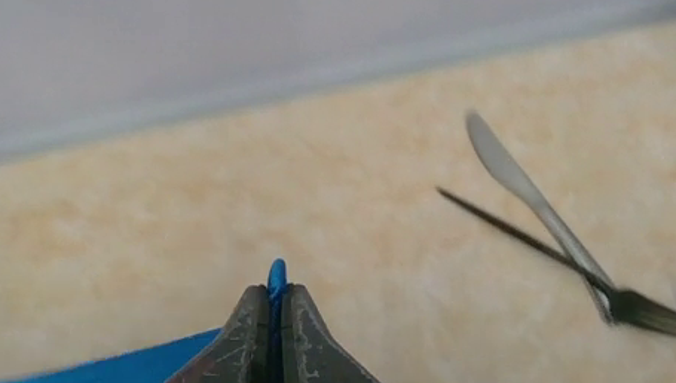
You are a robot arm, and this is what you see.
How far from the camera would you say pixel (496, 101) is? In centimeters, please.
Estimated at 59.9 cm.

Measure how much further back pixel (609, 9) is relative to pixel (560, 305). In centimeters, please.
Looks like 13.9 cm.

Length of the straight line joining pixel (496, 101) and pixel (560, 305)? In centimeters, please.
About 20.3 cm, straight-line.

How far are pixel (502, 58) and pixel (135, 270) from each other? In centimeters, please.
It's about 39.8 cm.

how far apart pixel (57, 71) and pixel (609, 9)
In centimeters, please.
My estimate is 53.8 cm.

please estimate depth for pixel (57, 71)
In centimeters, please.
About 62.9 cm.

Guess how far pixel (135, 270) is from the lens. In centimeters, please.
Its depth is about 57.6 cm.

Is pixel (502, 58) in excess of 89 cm from the lens?
No.

